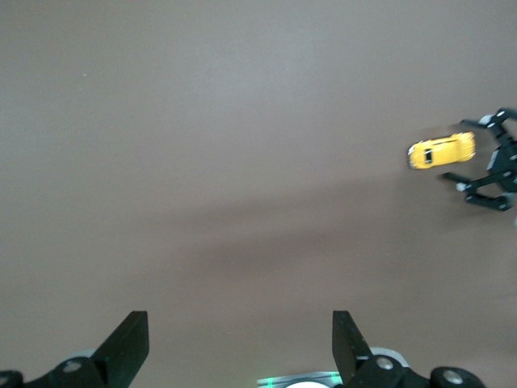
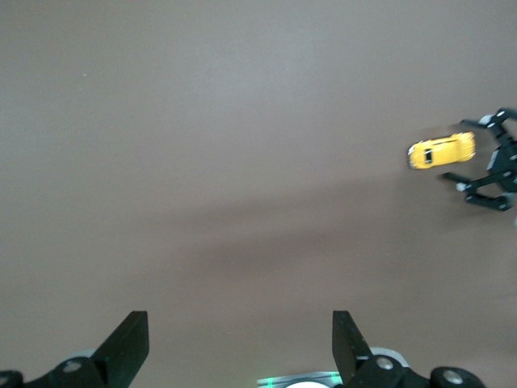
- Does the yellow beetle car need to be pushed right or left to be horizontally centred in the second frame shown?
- left
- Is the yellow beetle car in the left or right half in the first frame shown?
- right
